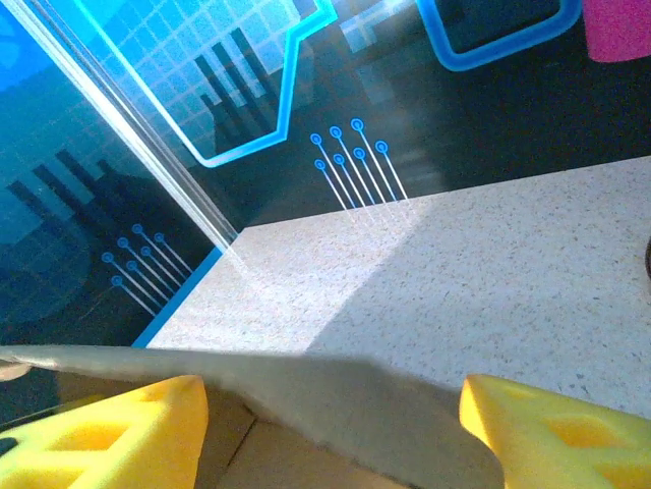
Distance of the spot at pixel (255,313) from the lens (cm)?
54.5 cm
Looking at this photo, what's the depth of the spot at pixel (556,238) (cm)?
36.9 cm
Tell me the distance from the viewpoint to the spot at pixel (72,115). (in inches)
25.7 in
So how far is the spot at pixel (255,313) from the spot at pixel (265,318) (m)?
0.030 m
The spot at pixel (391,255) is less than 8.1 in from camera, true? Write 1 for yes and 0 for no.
0
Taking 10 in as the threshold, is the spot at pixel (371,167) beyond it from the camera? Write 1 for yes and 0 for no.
1
